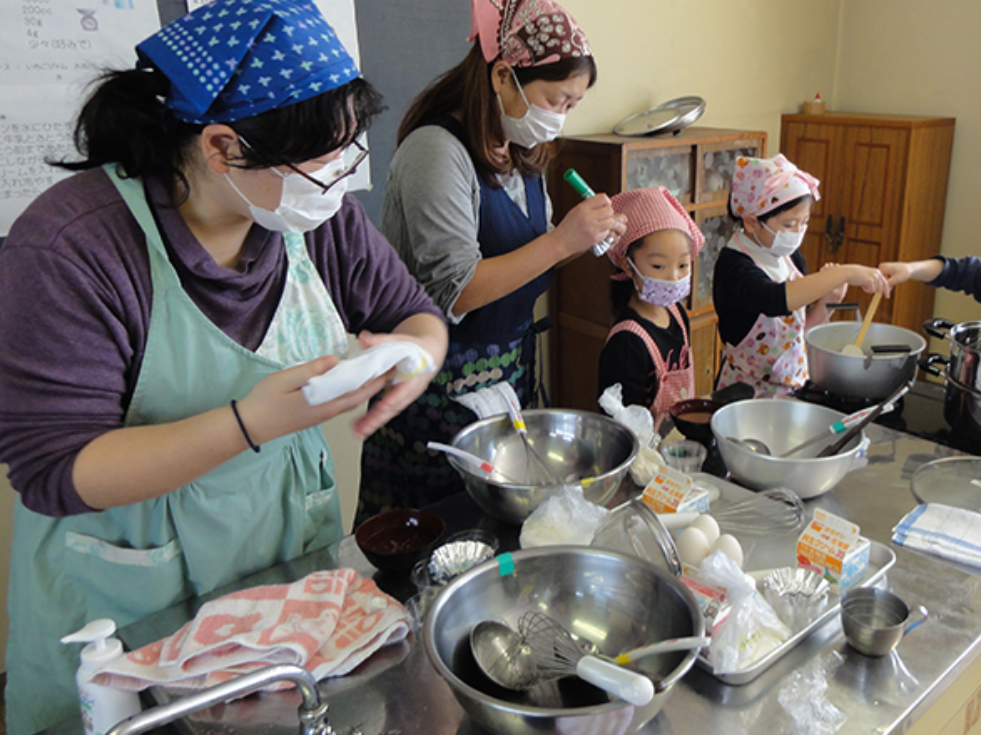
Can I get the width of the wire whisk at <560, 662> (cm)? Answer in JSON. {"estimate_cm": 5.6}
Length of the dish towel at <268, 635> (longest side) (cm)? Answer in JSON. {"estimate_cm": 35.7}
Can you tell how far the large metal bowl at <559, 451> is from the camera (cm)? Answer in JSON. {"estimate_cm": 150.7}
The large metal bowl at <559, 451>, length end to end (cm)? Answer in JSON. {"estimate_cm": 27.4}
